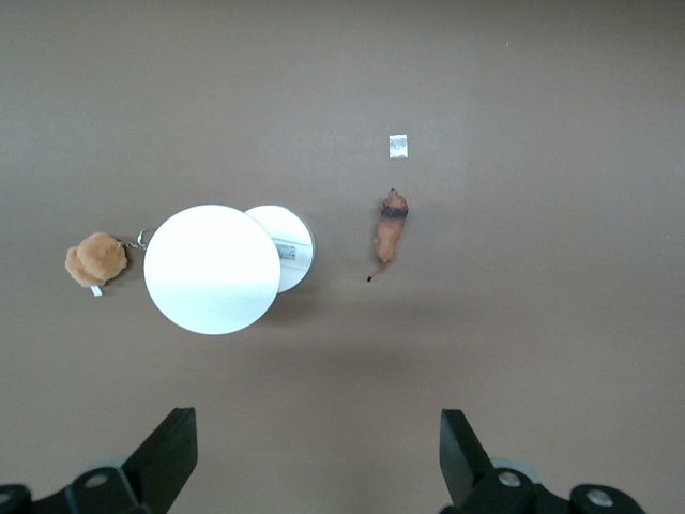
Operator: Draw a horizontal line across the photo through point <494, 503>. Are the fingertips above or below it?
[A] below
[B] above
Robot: [B]
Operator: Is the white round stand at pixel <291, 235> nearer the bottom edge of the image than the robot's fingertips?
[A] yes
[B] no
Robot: [B]
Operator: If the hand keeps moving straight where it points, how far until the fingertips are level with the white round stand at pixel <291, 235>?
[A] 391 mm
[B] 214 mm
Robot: [A]
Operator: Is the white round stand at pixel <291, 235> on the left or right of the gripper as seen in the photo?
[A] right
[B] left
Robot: [B]
